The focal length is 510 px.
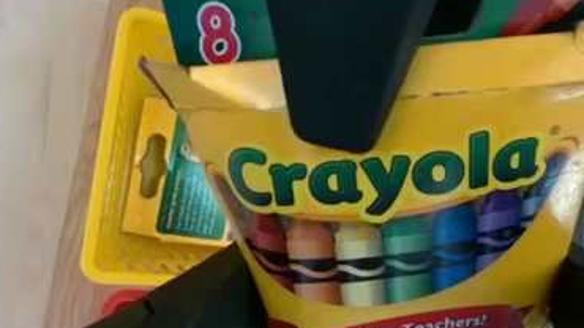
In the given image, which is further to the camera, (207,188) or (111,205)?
(207,188)

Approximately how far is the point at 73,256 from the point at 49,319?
3.0 cm

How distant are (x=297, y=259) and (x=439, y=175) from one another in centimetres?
2.6

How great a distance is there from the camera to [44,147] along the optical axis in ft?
0.839

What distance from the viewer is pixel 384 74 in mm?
63

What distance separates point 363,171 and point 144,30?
0.178m

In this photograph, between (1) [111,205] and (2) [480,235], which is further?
(1) [111,205]

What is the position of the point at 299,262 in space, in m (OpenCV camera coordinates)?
(0.001, 0.016, 0.082)

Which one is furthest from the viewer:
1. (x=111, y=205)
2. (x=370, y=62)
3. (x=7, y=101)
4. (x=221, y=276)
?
(x=7, y=101)

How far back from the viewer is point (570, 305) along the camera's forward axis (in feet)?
0.283

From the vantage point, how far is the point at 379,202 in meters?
0.075

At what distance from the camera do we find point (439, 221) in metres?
0.076

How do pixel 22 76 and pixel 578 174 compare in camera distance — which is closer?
pixel 578 174

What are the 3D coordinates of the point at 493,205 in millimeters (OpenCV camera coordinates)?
(31, 6, 76)

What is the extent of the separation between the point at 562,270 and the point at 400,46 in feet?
0.188

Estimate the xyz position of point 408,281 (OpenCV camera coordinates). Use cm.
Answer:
(1.9, 1.9, 8.1)

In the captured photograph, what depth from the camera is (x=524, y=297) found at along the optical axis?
0.086 metres

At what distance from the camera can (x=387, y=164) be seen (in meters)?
0.073

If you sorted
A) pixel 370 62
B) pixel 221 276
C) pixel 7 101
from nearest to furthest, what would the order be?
pixel 370 62, pixel 221 276, pixel 7 101

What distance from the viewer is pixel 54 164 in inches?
10.11

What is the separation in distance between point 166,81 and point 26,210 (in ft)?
0.669

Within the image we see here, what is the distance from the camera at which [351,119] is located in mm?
67
